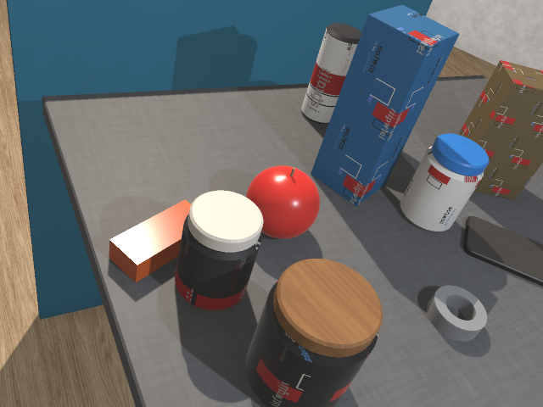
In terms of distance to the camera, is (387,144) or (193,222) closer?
(193,222)

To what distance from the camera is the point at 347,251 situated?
0.576m

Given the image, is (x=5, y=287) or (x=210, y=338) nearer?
(x=210, y=338)

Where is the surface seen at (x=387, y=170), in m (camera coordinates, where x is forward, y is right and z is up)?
(0.651, 0.145, 0.041)

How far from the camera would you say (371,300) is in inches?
15.27

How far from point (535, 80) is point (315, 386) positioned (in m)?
0.480

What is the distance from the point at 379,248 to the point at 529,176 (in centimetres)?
26.5

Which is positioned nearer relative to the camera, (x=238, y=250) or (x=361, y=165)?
(x=238, y=250)

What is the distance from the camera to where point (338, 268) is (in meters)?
0.405

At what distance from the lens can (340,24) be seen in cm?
70.5

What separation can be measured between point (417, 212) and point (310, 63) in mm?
581

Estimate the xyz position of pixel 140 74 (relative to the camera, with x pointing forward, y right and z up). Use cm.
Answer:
(94.2, -23.7, 23.4)

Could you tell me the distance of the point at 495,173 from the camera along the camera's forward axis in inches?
27.65

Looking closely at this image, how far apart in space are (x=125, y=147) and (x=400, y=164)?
1.218 feet

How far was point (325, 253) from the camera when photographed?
1.857 feet

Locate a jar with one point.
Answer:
[444,182]

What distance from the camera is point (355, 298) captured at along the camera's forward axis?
0.386 metres

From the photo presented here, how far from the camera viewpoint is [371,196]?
66.1cm

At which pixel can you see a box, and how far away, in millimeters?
(381, 100), 557 millimeters
